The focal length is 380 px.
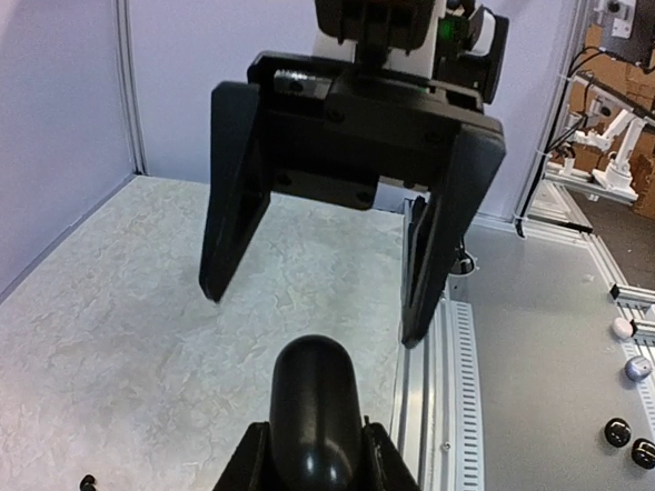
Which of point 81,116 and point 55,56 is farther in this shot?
point 81,116

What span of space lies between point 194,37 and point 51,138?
394 millimetres

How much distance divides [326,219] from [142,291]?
1.335 ft

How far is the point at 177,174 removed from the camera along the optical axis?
38.89 inches

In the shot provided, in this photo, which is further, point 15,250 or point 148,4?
point 148,4

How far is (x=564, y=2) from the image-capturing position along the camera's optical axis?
0.556 metres

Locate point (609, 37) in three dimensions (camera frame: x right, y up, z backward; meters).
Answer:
(0.604, 0.440, -0.566)

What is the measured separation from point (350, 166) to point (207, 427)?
1.306 ft

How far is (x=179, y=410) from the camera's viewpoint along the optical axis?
0.433 meters

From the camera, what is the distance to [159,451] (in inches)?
15.06

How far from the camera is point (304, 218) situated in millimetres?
807

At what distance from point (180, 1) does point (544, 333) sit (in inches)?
40.23

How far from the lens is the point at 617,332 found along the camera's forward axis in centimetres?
57.8

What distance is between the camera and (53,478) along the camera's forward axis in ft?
1.040

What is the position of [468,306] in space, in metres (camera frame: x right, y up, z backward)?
(0.249, -0.106, -0.631)

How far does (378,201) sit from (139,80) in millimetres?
693

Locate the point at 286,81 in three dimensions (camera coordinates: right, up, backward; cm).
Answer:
(-1.7, 6.8, -14.6)

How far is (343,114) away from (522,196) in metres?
0.833

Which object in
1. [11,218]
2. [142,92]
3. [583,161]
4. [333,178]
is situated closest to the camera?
[333,178]

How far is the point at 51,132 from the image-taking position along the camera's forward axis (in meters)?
0.623

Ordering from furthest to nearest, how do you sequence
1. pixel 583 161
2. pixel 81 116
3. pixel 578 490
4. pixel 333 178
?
1. pixel 583 161
2. pixel 81 116
3. pixel 578 490
4. pixel 333 178

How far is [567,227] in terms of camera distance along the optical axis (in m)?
0.894

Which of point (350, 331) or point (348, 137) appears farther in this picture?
point (350, 331)
